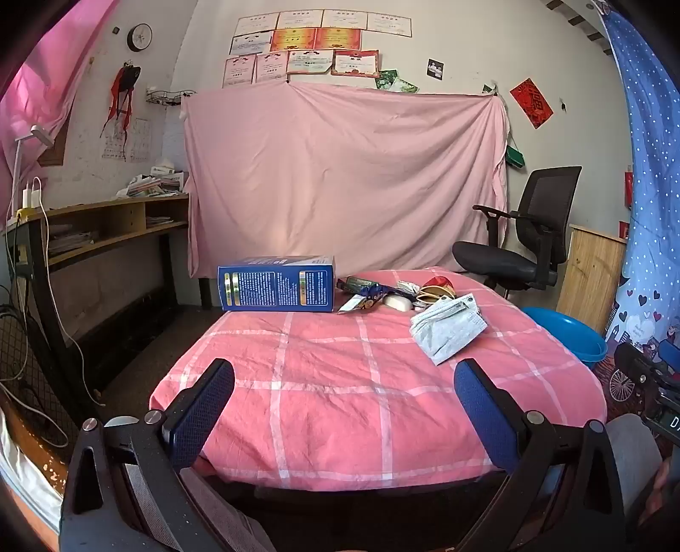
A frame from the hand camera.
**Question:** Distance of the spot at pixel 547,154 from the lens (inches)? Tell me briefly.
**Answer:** 47.1in or so.

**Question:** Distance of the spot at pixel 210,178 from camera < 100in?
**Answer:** yes

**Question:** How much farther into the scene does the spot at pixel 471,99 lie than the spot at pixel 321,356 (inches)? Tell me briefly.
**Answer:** The spot at pixel 471,99 sits 32.0in further back.

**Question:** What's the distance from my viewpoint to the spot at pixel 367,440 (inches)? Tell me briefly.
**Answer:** Maybe 7.8in.

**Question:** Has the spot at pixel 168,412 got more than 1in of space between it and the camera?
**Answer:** yes

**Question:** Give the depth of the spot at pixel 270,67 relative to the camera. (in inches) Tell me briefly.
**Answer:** The spot at pixel 270,67 sits about 41.8in away.

